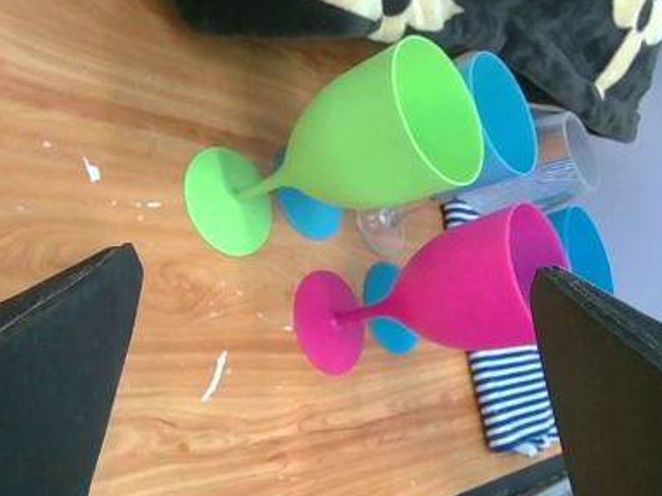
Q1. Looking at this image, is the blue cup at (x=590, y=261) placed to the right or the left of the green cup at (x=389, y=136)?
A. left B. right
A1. B

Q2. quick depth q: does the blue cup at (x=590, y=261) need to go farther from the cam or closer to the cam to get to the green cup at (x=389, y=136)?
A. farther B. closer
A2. B

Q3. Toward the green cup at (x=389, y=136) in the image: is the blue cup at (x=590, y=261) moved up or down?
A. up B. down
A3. A

